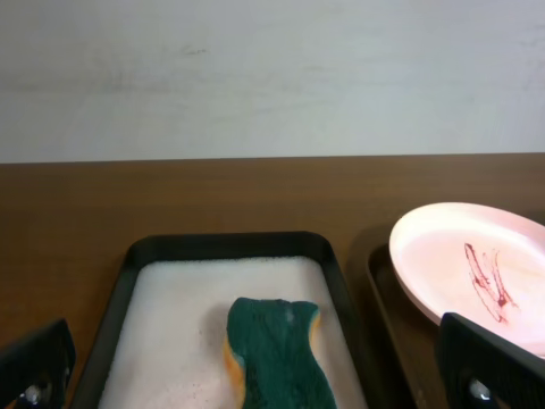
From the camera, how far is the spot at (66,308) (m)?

0.323 meters

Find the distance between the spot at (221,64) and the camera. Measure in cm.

55.7 centimeters

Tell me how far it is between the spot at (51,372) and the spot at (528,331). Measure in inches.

14.0 inches

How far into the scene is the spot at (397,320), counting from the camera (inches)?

12.6 inches

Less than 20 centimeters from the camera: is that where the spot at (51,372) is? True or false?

true

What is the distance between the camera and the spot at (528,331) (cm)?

31.2 centimeters

